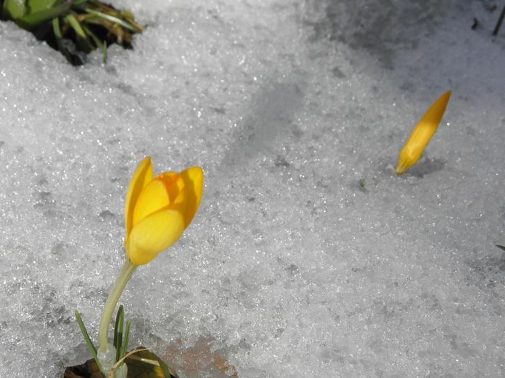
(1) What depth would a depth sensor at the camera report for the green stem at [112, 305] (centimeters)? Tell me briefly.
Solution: Roughly 32.7cm.
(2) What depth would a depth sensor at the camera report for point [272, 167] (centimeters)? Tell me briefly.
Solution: Roughly 41.2cm.
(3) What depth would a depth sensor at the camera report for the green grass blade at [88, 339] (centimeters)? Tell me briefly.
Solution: Roughly 34.0cm.
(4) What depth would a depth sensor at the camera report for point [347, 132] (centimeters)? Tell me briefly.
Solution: Roughly 42.9cm.
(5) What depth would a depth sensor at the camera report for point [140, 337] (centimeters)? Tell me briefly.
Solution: Roughly 36.2cm.
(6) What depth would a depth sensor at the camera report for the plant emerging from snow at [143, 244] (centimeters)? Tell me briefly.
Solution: Roughly 30.2cm.
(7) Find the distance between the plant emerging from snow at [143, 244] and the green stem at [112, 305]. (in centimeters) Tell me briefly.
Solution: 3.4cm or so.
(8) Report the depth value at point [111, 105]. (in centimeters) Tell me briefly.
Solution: About 42.1cm from the camera.
